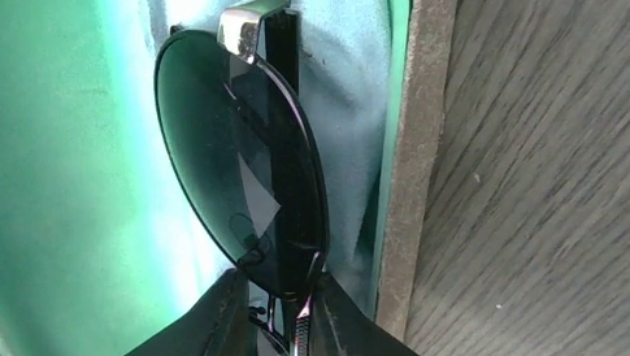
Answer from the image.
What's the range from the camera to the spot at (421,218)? 13.0 centimeters.
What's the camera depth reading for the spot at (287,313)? 13.0 centimeters.
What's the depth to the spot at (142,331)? 15.5 centimeters.
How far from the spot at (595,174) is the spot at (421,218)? 3.9 centimeters.
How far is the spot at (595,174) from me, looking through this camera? 10.2 centimeters.
